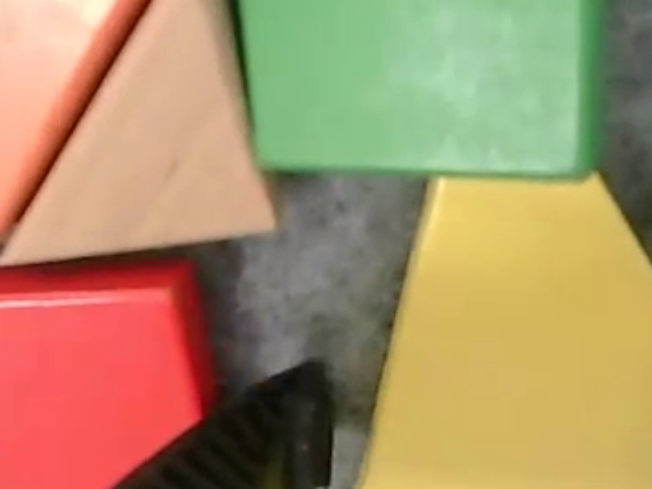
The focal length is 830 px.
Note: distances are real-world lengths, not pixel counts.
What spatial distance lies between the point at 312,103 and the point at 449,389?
0.144ft

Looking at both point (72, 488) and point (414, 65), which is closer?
point (414, 65)

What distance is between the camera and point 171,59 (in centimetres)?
8.8

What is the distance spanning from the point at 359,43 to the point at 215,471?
5.1 centimetres

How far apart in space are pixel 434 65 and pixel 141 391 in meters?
0.057

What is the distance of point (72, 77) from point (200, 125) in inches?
0.55

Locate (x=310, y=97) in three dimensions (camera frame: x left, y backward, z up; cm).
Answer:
(0.2, -8.8, 1.5)

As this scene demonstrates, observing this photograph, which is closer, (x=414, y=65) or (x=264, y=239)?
(x=414, y=65)

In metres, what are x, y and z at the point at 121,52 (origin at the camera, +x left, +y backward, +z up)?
(0.022, -0.090, 0.020)

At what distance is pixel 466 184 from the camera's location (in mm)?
96

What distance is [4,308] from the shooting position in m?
0.105

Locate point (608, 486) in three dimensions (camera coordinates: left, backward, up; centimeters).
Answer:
(-3.9, -11.3, -3.3)

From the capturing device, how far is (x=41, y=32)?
0.088 metres

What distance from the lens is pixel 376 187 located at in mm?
103

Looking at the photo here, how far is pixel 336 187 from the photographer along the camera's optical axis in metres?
0.103

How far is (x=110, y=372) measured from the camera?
4.25 inches

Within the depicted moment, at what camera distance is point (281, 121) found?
0.295 ft

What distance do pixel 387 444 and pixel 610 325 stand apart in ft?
0.113

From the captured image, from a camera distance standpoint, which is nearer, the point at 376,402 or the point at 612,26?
the point at 612,26

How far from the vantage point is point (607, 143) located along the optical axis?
96 millimetres
